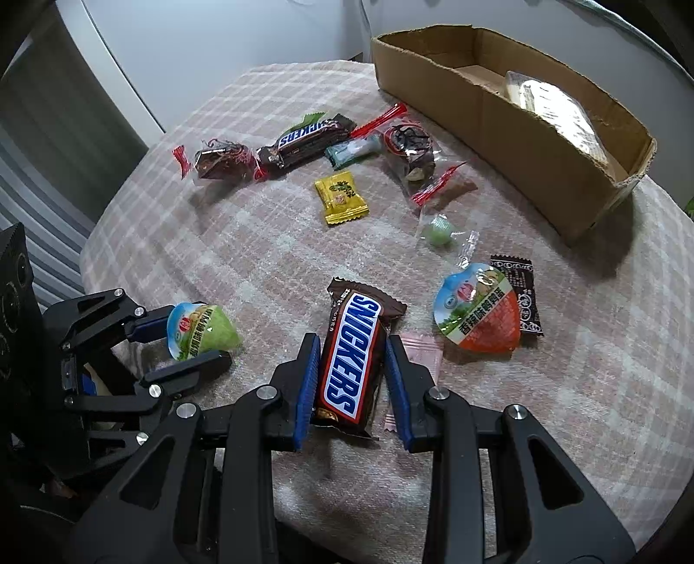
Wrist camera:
So how far is the cardboard box at pixel (542, 161) from the yellow candy at pixel (341, 198)?
1: 5.2 inches
2: 28.1 inches
3: 9.1 inches
4: 16.0 inches

1

How much jaw opening does the yellow candy require?
1: 1.7 inches
2: 0.9 inches

2

Depth to the orange snack cup, please.
1: 4.4 inches
2: 2.3 inches
3: 8.3 inches
4: 15.7 inches

1

Estimate the distance between the camera and the small teal sachet at pixel (354, 152).
1: 13.7 inches
2: 7.6 inches

2

How far does the yellow candy lie from the point of view of this shot?
1: 6.7 inches
2: 3.4 inches

1

Tell me the distance from the viewpoint to the pale pink sachet at pixel (423, 352).
1: 9.1 inches
2: 4.9 inches

2

